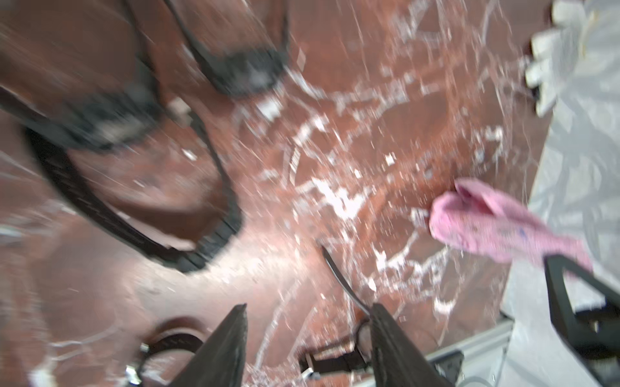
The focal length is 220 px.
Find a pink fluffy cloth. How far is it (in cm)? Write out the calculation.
Position in the image: (481, 222)
Edges: (503, 262), (522, 205)
Size in pixels = √((522 - 503)² + (262 - 205)²) = 60 px
Physical size ≈ 7.2 cm
Depth = focal length × physical size / size in pixels = 220 × 7.2 / 60 = 26.4 cm
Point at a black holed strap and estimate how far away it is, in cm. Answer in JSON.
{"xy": [59, 168], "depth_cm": 14.3}
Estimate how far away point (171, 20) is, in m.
0.156
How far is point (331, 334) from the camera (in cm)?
28.1
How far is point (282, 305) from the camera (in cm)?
24.1
